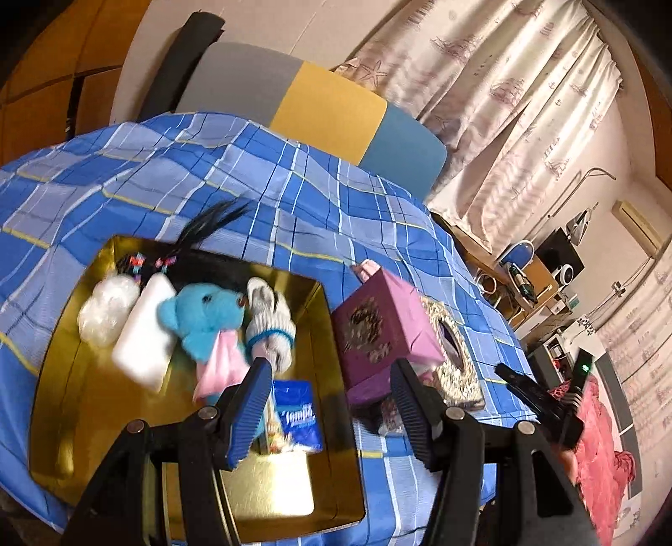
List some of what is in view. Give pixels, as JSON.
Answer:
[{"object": "tray", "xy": [67, 378]}]

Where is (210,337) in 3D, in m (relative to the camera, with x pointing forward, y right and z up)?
(0.201, -0.102, -0.037)

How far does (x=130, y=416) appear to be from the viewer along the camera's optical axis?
16.1 centimetres

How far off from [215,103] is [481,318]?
1158 mm

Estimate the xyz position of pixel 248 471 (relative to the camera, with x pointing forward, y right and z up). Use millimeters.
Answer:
(185, -74, -161)

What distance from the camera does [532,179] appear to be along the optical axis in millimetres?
1123

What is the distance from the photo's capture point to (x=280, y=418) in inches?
8.26

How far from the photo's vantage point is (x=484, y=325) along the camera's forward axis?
65.6 cm

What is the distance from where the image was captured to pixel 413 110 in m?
0.966

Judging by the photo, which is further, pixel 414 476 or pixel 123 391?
pixel 414 476

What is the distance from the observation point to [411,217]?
77.4 cm

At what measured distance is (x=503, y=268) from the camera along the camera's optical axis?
5.720 feet

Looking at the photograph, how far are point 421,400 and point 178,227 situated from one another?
391 millimetres

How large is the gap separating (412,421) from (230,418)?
0.066m

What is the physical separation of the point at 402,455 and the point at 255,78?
111.7 centimetres

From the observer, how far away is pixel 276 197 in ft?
1.855

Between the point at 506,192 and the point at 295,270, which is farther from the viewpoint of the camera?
the point at 506,192

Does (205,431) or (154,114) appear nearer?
(205,431)
